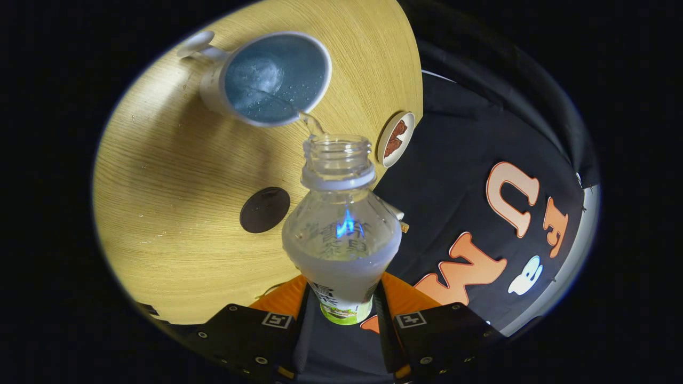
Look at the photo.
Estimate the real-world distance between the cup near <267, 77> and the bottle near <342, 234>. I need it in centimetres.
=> About 17.8 centimetres.
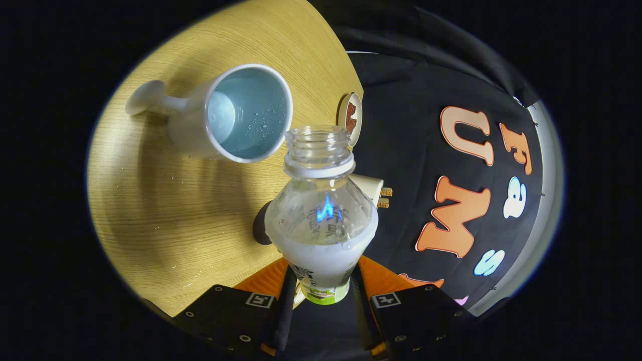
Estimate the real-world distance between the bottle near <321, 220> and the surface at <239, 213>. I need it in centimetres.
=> About 18.9 centimetres.
